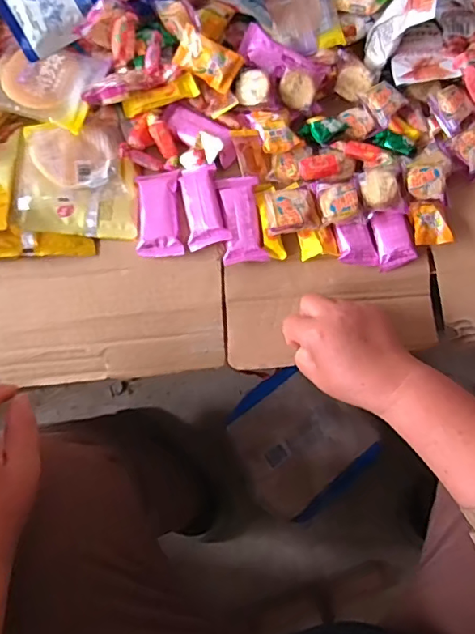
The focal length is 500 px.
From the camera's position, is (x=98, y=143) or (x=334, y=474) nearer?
(x=98, y=143)

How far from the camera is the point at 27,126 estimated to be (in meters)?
0.55

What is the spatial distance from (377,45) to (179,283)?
357 millimetres

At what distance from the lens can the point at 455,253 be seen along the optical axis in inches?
20.10

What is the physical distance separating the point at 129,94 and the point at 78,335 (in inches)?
9.91

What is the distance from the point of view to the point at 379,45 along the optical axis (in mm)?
537

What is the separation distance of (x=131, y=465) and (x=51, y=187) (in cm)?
49.5

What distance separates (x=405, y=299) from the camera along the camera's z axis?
51.6 centimetres

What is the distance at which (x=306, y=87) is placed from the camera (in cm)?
52.1

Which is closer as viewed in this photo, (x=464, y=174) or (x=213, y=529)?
(x=464, y=174)

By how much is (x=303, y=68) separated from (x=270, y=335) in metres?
0.29

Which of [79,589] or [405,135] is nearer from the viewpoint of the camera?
[79,589]

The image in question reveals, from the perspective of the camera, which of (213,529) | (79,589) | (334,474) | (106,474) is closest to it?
(79,589)

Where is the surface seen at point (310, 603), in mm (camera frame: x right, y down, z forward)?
(123, 445, 822)

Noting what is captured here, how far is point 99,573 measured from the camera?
0.47m

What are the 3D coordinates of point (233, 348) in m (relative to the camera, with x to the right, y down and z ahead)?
(0.000, 0.029, 0.521)

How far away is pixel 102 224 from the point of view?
1.732 ft

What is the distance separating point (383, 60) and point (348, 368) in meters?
0.37

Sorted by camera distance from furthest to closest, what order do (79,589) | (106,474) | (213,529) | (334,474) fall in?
1. (213,529)
2. (334,474)
3. (106,474)
4. (79,589)

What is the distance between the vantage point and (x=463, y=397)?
0.41m

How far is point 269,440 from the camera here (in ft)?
2.57

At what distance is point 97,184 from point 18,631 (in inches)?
15.06

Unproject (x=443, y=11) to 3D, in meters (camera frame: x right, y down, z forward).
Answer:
(0.254, -0.378, 0.552)
